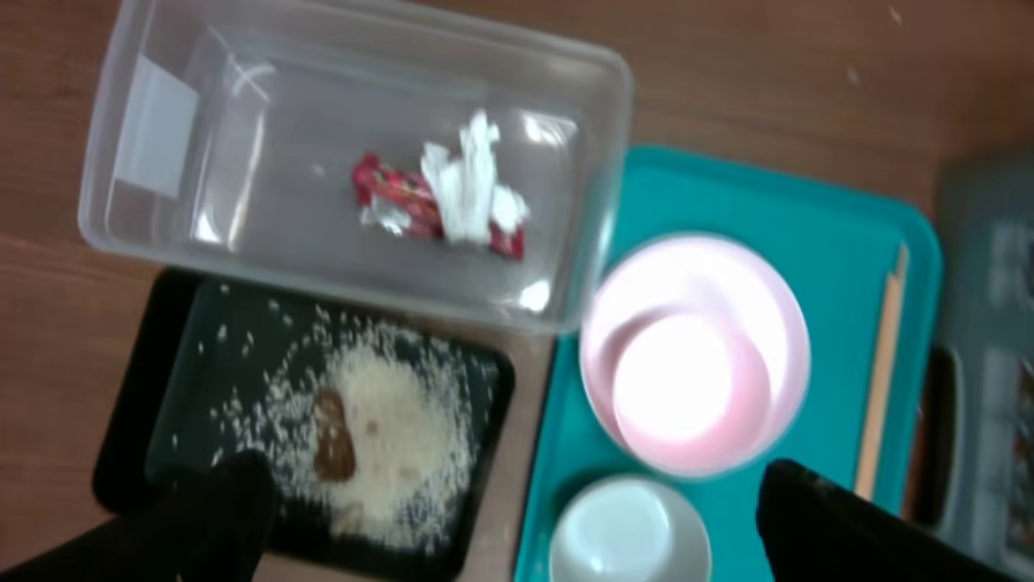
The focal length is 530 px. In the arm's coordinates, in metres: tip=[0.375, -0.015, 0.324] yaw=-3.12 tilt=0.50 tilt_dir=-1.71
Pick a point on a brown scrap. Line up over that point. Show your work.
Brown scrap: pixel (332, 450)
Going straight down, the gripper lands at: (480, 350)
Offset right in the picture: about -0.112 m
Offset up in the picture: about -0.075 m
Picture right, in the arm's axes = (cos(yaw), sin(yaw)) = (cos(-3.12), sin(-3.12)) = (-1.000, -0.022)
Picture up, in the arm's axes = (-sin(yaw), cos(yaw)) = (0.022, -1.000)
Move = offset right * picture right + offset up * picture up = -0.112 * (-1.000, -0.022) + (-0.075) * (0.022, -1.000) = (0.110, 0.077) m
Goal = tip + move = (0.375, -0.015) + (0.110, 0.077) = (0.485, 0.062) m
Length of the move = sqrt(0.110^2 + 0.077^2) = 0.134 m
Lined up before the move (within 0.02 m)? 0.134 >= 0.02, so no
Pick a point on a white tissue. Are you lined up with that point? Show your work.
White tissue: pixel (469, 178)
Going straight down, the gripper lands at: (480, 350)
Offset right in the picture: about -0.011 m
Offset up in the picture: about 0.123 m
Picture right, in the arm's axes = (cos(yaw), sin(yaw)) = (cos(-3.12), sin(-3.12)) = (-1.000, -0.022)
Picture up, in the arm's axes = (-sin(yaw), cos(yaw)) = (0.022, -1.000)
Move = offset right * picture right + offset up * picture up = -0.011 * (-1.000, -0.022) + 0.123 * (0.022, -1.000) = (0.014, -0.123) m
Goal = tip + move = (0.375, -0.015) + (0.014, -0.123) = (0.389, -0.138) m
Length of the move = sqrt(0.014^2 + (-0.123)^2) = 0.124 m
Lined up (within 0.02 m)? 0.124 >= 0.02, so no
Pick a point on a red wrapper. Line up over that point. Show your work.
Red wrapper: pixel (388, 191)
Going straight down, the gripper lands at: (480, 350)
Offset right in the picture: about -0.071 m
Offset up in the picture: about 0.120 m
Picture right, in the arm's axes = (cos(yaw), sin(yaw)) = (cos(-3.12), sin(-3.12)) = (-1.000, -0.022)
Picture up, in the arm's axes = (-sin(yaw), cos(yaw)) = (0.022, -1.000)
Move = offset right * picture right + offset up * picture up = -0.071 * (-1.000, -0.022) + 0.120 * (0.022, -1.000) = (0.074, -0.118) m
Goal = tip + move = (0.375, -0.015) + (0.074, -0.118) = (0.449, -0.133) m
Length of the move = sqrt(0.074^2 + (-0.118)^2) = 0.139 m
Lined up before the move (within 0.02 m)? 0.139 >= 0.02, so no
